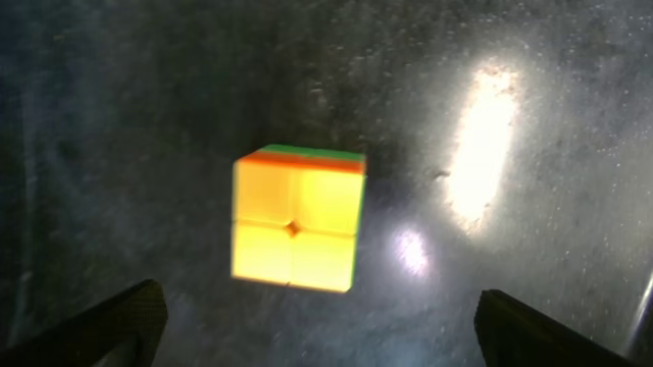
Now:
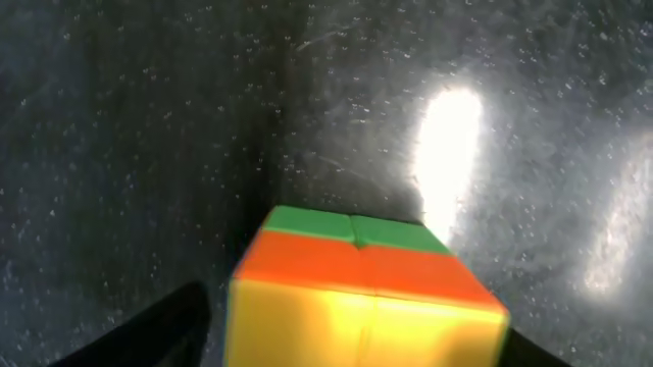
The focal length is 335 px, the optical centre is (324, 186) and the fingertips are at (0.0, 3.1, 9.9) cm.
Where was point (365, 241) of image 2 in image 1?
[314, 155]
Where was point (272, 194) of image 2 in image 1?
[267, 133]
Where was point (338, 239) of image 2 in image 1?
[300, 154]
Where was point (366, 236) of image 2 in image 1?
[317, 154]
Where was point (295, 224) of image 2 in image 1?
[278, 149]
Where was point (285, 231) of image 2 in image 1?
[271, 151]
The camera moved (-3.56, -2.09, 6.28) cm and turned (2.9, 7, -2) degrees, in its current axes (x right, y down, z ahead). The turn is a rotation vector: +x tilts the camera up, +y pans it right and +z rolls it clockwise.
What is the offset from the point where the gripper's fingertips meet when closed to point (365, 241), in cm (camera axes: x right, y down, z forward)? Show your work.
Same point in image 1: (314, 155)
Lens distortion: small
Corrected for the turn = (314, 155) rotated by (-2.9, -7, 2) degrees = (274, 171)
Disparity in x = 274 - 365 = -91 px
Pixels from centre = 274 - 324 = -50 px
Depth = (focal length * move right - pixels from centre * move ahead) / disparity = (335 * (-3.56) - (-50) * 6.28) / (-91) = (-1192.6 - (-314)) / (-91) = -878.6 / (-91) = 9.7 cm
Right of the camera = (x - centre x) * depth / focal length = (365 - 324) * 9.7 / 335 = 1.2 cm
Down from the camera = (y - centre y) * depth / focal length = (241 - 186) * 9.7 / 335 = 1.6 cm
Offset = (right, down, depth) - fingertips = (1.2, 1.6, 9.7) - (0.0, 3.1, 9.9) = (1.2, -1.5, -0.2) cm
Between the fingers? maybe
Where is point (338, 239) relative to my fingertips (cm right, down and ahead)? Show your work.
Same point in image 1: (300, 154)
Lens distortion: small
Corrected for the turn = (300, 154) rotated by (-2.9, -7, 2) degrees = (259, 169)
Disparity in x = 259 - 338 = -79 px
Pixels from centre = 259 - 324 = -65 px
Depth = (focal length * move right - pixels from centre * move ahead) / disparity = (335 * (-3.56) - (-65) * 6.28) / (-79) = (-1192.6 - (-408.2)) / (-79) = -784.4 / (-79) = 9.9 cm
Right of the camera = (x - centre x) * depth / focal length = (338 - 324) * 9.9 / 335 = 0.4 cm
Down from the camera = (y - centre y) * depth / focal length = (239 - 186) * 9.9 / 335 = 1.6 cm
Offset = (right, down, depth) - fingertips = (0.4, 1.6, 9.9) - (0.0, 3.1, 9.9) = (0.4, -1.5, 0.0) cm
Between the fingers? maybe
